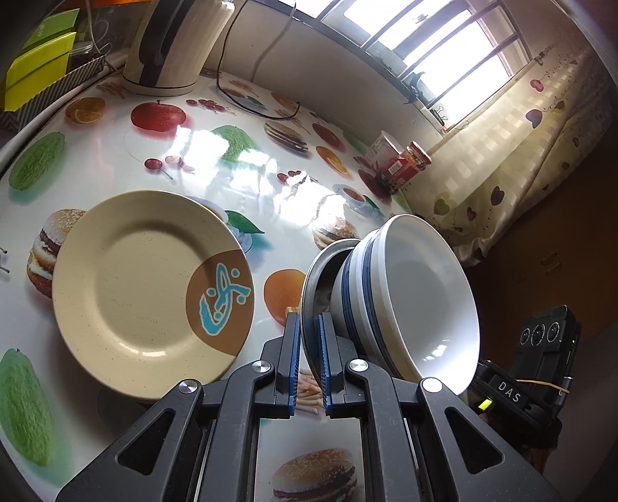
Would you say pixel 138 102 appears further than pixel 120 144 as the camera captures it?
Yes

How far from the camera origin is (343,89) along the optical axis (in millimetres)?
505

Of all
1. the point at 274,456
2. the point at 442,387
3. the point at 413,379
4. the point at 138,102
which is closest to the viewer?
the point at 442,387

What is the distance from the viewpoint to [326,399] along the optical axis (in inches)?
2.66

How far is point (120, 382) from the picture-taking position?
0.294 feet

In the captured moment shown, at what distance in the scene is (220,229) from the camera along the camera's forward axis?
17.7 centimetres

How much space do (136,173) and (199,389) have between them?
0.223 metres

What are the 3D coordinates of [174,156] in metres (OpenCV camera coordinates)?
(-0.151, -0.117, 0.221)

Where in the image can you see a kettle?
(170, 45)

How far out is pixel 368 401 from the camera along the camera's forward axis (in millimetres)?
62

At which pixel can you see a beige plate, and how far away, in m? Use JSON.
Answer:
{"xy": [146, 294], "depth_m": 0.132}

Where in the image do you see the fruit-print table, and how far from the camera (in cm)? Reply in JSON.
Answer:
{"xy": [231, 181], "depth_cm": 25.6}

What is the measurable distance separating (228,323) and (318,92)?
60.6cm

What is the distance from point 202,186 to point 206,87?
273 mm

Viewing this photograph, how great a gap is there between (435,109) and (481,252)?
49.1cm

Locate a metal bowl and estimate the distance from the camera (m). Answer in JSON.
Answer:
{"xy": [315, 270], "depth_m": 0.132}

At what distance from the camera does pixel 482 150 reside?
489 millimetres

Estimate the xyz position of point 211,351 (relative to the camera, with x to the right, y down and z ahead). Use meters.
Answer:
(-0.062, 0.059, 0.136)

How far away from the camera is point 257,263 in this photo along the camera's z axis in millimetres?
225

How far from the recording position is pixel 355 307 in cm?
10.1

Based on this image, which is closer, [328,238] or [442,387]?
[442,387]
